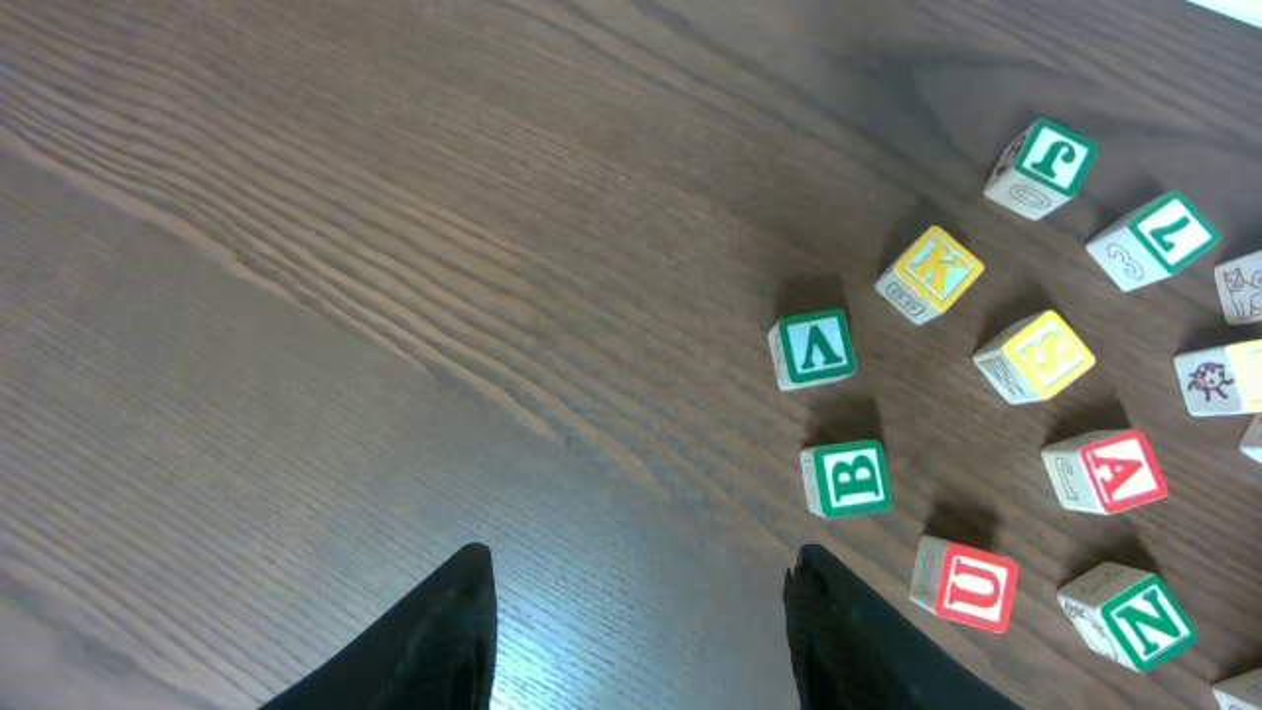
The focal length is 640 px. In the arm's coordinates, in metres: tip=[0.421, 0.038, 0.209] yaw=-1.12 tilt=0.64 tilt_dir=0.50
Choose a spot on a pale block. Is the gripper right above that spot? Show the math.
Pale block: pixel (1036, 180)
Where the gripper would land: (648, 506)
Error right in the picture ≈ 0.176 m
Error up in the picture ≈ 0.148 m
Picture right, in the arm's axes = (cos(yaw), sin(yaw)) = (cos(-1.12), sin(-1.12)) = (0.436, -0.900)
Picture up, in the arm's axes = (-sin(yaw), cos(yaw)) = (0.900, 0.436)
Move = error right · picture right + error up · picture up = 0.176 · (0.436, -0.900) + 0.148 · (0.900, 0.436) = (0.210, -0.094) m
Target = tip + move = (0.421, 0.038) + (0.210, -0.094) = (0.631, -0.056) m
Length of the move = √(0.210² + (-0.094)²) = 0.230 m
Lined up (within 0.02 m)? 0.230 ≥ 0.02, so no
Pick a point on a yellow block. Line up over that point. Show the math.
Yellow block: pixel (1050, 354)
Where the gripper would land: (648, 506)
Error right in the picture ≈ 0.175 m
Error up in the picture ≈ 0.068 m
Picture right, in the arm's axes = (cos(yaw), sin(yaw)) = (cos(-1.12), sin(-1.12)) = (0.436, -0.900)
Picture up, in the arm's axes = (-sin(yaw), cos(yaw)) = (0.900, 0.436)
Move = error right · picture right + error up · picture up = 0.175 · (0.436, -0.900) + 0.068 · (0.900, 0.436) = (0.138, -0.128) m
Target = tip + move = (0.421, 0.038) + (0.138, -0.128) = (0.559, -0.090) m
Length of the move = √(0.138² + (-0.128)²) = 0.188 m
Lined up before moving (within 0.02 m)? 0.188 ≥ 0.02, so no
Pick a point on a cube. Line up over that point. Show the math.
Cube: pixel (1119, 604)
Where the gripper would land: (648, 506)
Error right in the picture ≈ 0.193 m
Error up in the picture ≈ -0.037 m
Picture right, in the arm's axes = (cos(yaw), sin(yaw)) = (cos(-1.12), sin(-1.12)) = (0.436, -0.900)
Picture up, in the arm's axes = (-sin(yaw), cos(yaw)) = (0.900, 0.436)
Move = error right · picture right + error up · picture up = 0.193 · (0.436, -0.900) + (-0.037) · (0.900, 0.436) = (0.051, -0.190) m
Target = tip + move = (0.421, 0.038) + (0.051, -0.190) = (0.472, -0.152) m
Length of the move = √(0.051² + (-0.190)²) = 0.197 m
Lined up before moving (within 0.02 m)? 0.197 ≥ 0.02, so no
